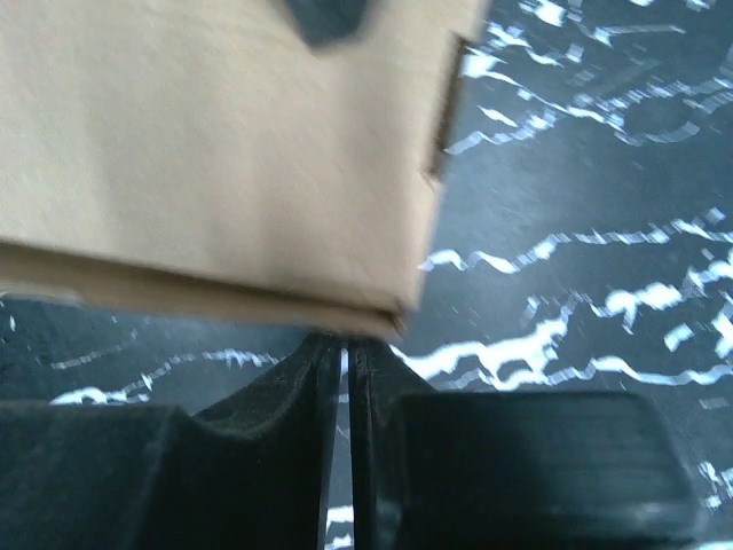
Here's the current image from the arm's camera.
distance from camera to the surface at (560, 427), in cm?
3.3
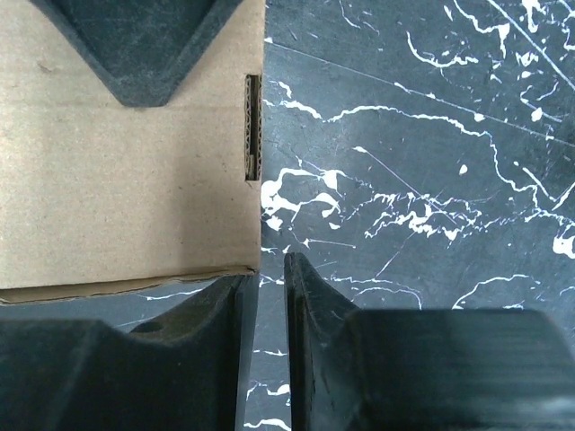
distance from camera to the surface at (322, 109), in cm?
15.7
